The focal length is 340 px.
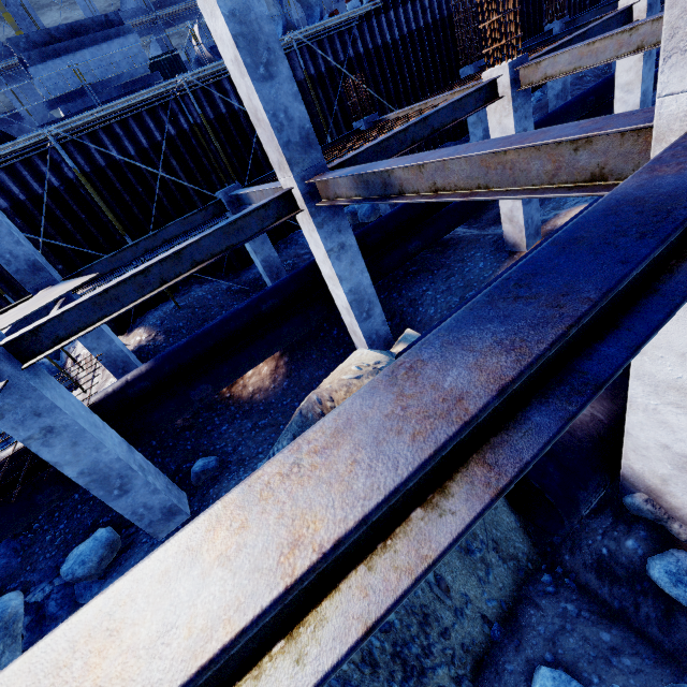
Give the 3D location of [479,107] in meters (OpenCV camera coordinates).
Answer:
(2.71, -4.70, 6.86)

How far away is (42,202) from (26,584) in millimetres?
10527

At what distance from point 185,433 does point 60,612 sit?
3.76 m

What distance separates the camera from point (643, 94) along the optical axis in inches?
358

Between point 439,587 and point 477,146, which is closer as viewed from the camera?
point 477,146

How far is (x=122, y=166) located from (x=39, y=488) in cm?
1006

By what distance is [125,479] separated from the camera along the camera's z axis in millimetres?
5273

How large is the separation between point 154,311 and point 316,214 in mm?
9932

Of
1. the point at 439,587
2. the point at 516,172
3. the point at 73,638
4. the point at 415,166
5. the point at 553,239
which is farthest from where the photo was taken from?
the point at 415,166

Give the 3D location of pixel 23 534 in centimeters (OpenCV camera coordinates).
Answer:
(-706, 420, 757)

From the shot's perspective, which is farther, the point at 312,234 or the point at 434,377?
the point at 312,234

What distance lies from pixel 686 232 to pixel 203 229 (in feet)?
41.1

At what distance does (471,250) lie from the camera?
32.3 ft

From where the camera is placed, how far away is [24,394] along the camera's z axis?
4.31m

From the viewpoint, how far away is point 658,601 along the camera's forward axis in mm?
2955

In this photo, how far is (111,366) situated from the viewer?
9.14 m

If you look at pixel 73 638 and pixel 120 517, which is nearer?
pixel 73 638

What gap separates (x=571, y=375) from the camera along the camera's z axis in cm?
121

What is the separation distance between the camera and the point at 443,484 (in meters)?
1.07

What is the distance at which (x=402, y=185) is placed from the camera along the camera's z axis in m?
3.82

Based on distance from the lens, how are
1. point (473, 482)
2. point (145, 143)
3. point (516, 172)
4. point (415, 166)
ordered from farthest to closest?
point (145, 143) > point (415, 166) > point (516, 172) > point (473, 482)

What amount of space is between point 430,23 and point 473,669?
2133 cm

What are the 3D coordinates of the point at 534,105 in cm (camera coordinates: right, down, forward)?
(1018, -1271, 1836)
